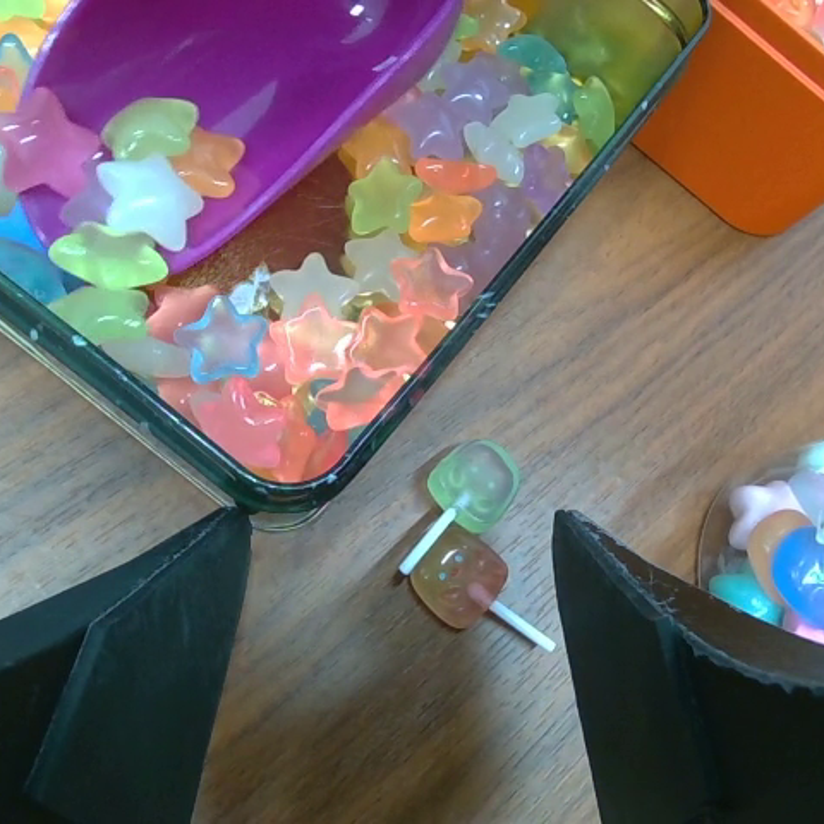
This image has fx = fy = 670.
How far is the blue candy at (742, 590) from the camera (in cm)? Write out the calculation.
Real size ≈ 1.9 cm
Edge pixels: (714, 576), (782, 610)
Size in the image = √((782 - 714)² + (610 - 576)²) = 76 px
Depth = focal length · real size / size in the image = 670 · 1.9 / 76 = 16.8 cm
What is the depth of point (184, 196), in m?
0.15
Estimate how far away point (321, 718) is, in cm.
15.3
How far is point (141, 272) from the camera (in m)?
0.15
